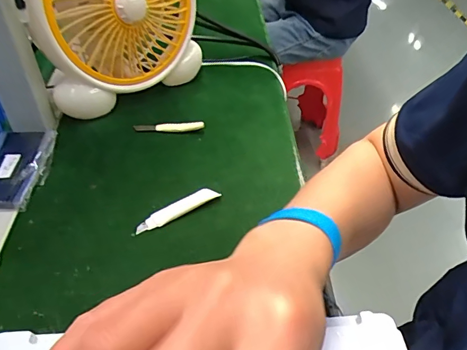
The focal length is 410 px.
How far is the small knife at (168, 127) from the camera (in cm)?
52.0
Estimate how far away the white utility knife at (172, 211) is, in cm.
41.7
